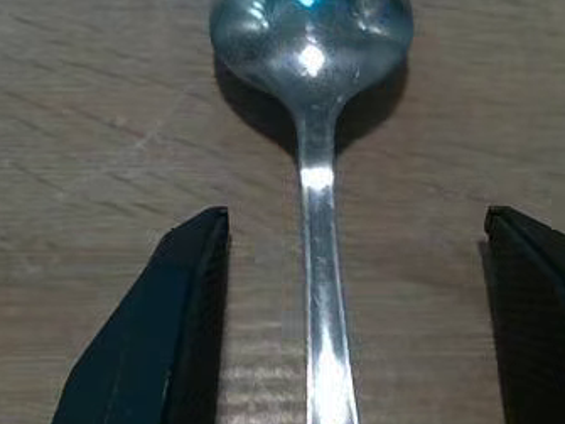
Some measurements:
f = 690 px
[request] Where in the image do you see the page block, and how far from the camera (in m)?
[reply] I don't see any page block in this image.
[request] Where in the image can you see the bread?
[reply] I don't see the bread anywhere in the frame.
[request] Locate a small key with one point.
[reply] I can't see the small key here.
